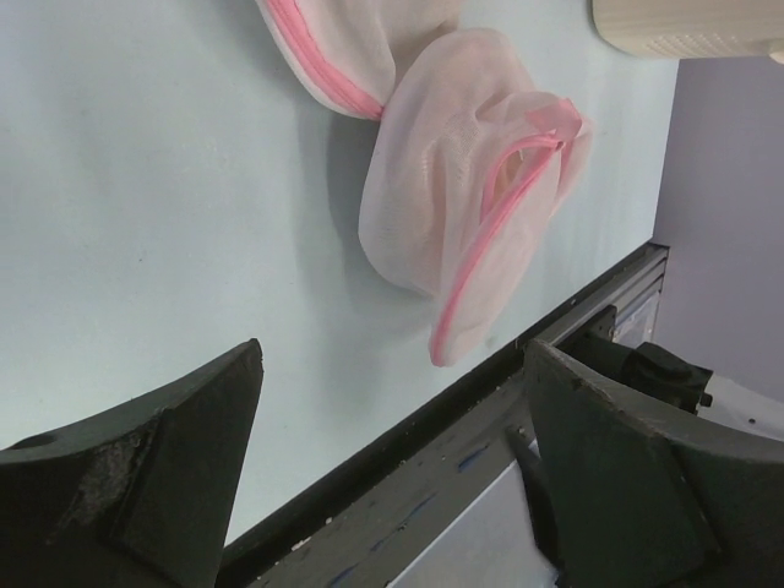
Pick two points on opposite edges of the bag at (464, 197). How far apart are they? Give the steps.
Physical size ≈ 10.5 cm
Edge pixels: (376, 147), (540, 240)
Size in the image = √((540 - 376)² + (240 - 147)²) = 189 px
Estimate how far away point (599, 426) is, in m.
0.094
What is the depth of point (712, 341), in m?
0.772
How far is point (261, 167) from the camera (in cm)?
24.1
